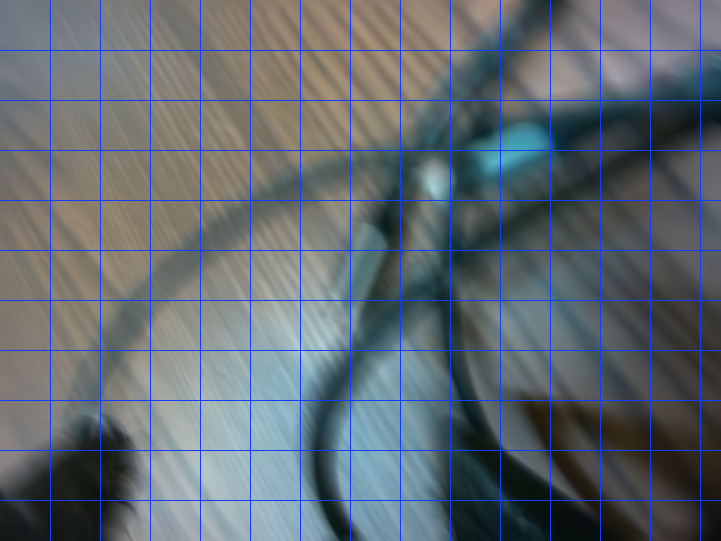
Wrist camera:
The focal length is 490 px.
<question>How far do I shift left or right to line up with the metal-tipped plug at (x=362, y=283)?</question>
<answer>1.9 cm to the right</answer>
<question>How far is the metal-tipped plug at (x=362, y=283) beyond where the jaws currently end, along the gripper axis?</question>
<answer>4.6 cm</answer>
